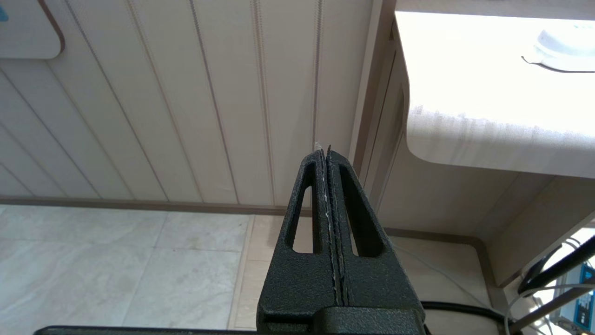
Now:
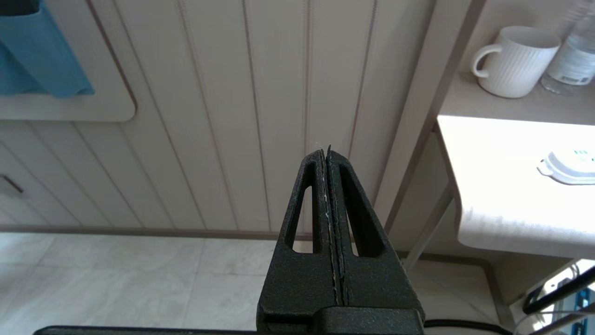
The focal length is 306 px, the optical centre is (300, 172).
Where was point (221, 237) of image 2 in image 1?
[185, 210]
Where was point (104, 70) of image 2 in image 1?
out of view
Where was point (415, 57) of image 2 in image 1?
out of view
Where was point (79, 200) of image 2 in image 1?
[24, 163]
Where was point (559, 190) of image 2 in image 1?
[552, 81]
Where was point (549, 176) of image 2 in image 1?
[538, 64]
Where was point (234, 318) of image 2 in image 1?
[191, 295]
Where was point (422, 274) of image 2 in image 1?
[406, 252]
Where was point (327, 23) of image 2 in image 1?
out of view
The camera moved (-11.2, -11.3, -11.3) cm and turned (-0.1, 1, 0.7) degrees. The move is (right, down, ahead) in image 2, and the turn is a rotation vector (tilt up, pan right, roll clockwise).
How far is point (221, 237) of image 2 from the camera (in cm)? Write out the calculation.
In image 1: (185, 210)
Lens distortion: small
Without the rotation = (185, 210) rotated by (0.1, -1, -0.7) degrees = (179, 211)
Shift in x = 179 - 221 = -42 px
Pixels from centre = 179 - 300 = -121 px
Depth = (focal length * move right - pixels from centre * move ahead) / shift = (306 * (-11.2) - (-121) * (-11.3)) / (-42) = (-3427.2 - 1367.3) / (-42) = -4794.5 / (-42) = 114.2 cm
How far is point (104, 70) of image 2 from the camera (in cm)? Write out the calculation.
In image 1: out of view, so can't triangulate
Depth ~ 65.1 cm
